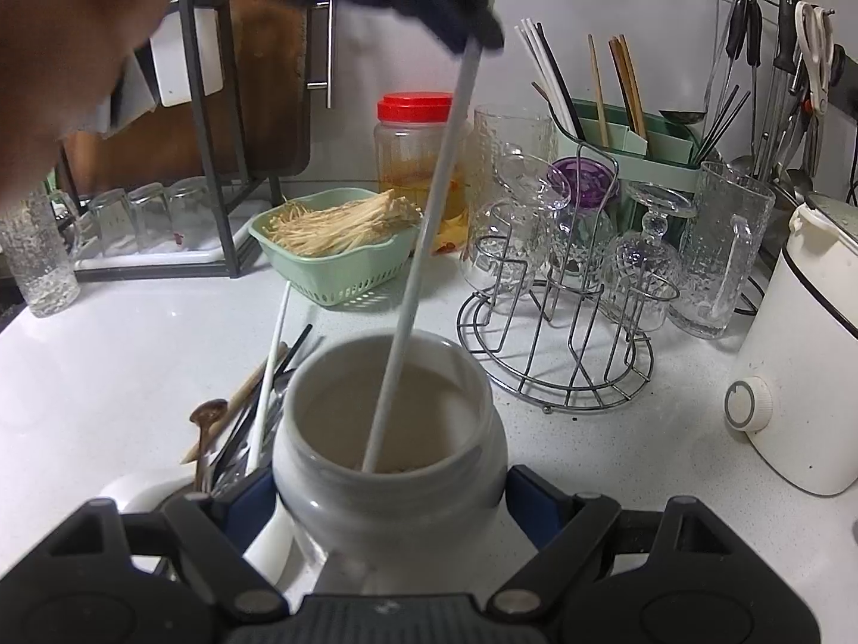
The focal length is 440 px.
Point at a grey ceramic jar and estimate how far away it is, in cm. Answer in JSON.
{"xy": [388, 477], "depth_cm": 10.6}
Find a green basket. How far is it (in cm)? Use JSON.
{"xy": [340, 245], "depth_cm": 36.1}
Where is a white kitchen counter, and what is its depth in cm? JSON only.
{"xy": [84, 358], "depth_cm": 35.5}
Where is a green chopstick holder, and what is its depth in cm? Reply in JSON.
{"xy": [650, 143], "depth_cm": 35.4}
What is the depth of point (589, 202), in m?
0.285
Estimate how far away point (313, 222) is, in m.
0.390
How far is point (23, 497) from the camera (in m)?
0.238
